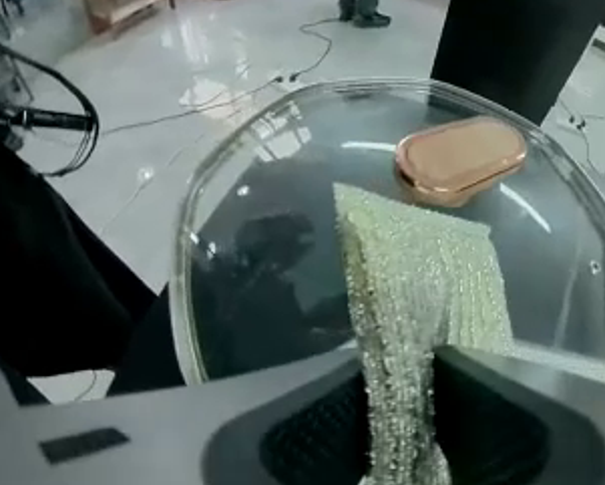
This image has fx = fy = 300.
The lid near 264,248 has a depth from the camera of 18.5 centimeters.
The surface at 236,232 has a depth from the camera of 19.1 centimeters.
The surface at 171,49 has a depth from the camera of 181.0 centimeters.
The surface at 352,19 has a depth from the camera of 185.3 centimeters.
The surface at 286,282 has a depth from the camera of 17.6 centimeters.
